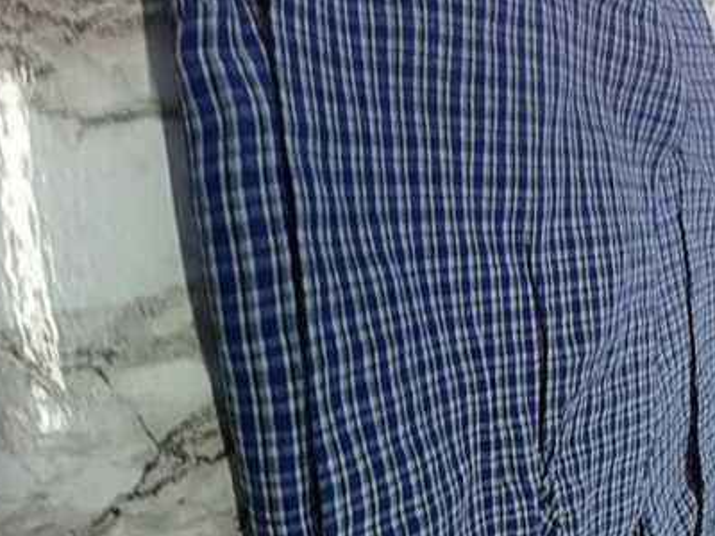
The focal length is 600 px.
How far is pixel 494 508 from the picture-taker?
0.161 metres

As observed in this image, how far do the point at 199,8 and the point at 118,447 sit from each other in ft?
0.291

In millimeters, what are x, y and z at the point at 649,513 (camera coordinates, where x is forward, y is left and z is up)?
(218, -124, -99)

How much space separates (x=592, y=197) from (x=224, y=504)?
143mm

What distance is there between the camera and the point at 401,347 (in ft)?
0.458

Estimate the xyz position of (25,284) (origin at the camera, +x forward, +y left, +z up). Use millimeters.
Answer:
(99, 61, -2)

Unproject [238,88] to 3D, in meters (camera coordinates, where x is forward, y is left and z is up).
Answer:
(0.112, 0.022, 0.035)

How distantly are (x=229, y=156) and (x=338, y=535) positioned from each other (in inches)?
3.32

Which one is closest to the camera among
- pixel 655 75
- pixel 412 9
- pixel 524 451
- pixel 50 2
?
pixel 50 2

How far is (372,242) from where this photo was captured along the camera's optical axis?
137 millimetres

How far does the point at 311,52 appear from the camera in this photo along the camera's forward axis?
0.127m

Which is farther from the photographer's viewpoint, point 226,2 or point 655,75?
point 655,75

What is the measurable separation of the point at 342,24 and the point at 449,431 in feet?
0.341

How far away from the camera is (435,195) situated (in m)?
0.150

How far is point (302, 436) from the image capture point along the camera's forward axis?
121mm

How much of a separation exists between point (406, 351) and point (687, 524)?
0.683 ft

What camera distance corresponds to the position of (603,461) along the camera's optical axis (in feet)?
0.632

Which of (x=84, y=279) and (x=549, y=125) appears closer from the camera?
(x=84, y=279)

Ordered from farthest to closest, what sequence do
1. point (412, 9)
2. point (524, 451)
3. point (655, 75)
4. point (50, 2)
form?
point (655, 75) > point (524, 451) > point (412, 9) > point (50, 2)

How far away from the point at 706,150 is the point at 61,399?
0.941 feet

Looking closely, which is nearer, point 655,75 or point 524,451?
point 524,451

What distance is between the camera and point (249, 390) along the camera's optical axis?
0.380 feet

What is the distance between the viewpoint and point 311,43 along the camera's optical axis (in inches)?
5.03
